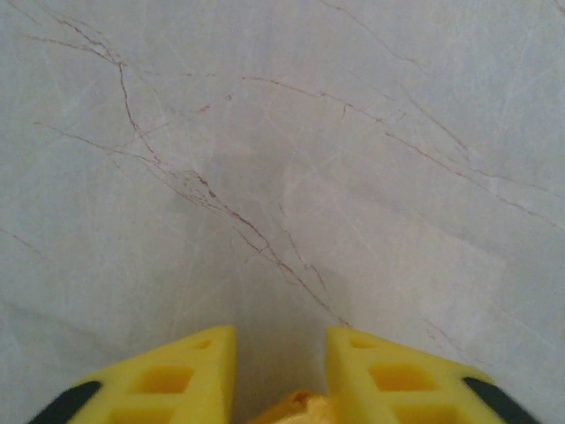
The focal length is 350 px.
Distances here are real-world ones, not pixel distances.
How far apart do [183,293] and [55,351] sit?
35mm

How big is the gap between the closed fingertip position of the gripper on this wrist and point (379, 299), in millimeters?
31

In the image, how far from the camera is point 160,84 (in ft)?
0.286

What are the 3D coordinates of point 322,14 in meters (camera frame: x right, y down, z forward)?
(0.012, -0.053, 0.092)

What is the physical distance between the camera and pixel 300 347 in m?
0.096

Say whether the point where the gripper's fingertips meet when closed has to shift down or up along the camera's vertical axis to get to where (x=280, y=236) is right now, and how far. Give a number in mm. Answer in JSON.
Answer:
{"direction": "up", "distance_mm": 29}

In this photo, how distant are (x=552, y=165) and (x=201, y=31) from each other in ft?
0.355

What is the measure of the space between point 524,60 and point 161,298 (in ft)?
0.403

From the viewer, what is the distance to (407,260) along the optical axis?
0.099 m

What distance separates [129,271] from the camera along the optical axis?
8.8cm

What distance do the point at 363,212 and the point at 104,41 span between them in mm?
79

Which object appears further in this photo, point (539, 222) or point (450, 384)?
point (539, 222)

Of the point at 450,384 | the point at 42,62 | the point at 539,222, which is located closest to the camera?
the point at 450,384

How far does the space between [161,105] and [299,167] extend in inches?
1.52

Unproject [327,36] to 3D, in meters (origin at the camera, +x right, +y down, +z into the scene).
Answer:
(0.013, -0.047, 0.092)

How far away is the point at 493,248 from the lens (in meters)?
0.102

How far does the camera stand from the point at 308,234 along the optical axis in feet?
0.309

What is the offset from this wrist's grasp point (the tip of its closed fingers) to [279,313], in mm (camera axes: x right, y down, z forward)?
(0, -8, 2)

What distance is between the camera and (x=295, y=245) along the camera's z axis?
0.094m

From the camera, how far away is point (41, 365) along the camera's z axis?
0.087m

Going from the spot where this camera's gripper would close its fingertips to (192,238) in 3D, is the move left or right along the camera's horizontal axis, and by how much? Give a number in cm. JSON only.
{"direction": "left", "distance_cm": 2.3}

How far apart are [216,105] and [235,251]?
0.038 meters

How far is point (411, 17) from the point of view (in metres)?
0.095

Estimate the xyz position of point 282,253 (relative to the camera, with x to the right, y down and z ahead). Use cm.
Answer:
(0.1, 1.1, 9.4)

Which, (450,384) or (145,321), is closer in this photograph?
(450,384)

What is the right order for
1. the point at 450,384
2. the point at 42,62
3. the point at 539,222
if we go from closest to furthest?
the point at 450,384 < the point at 42,62 < the point at 539,222
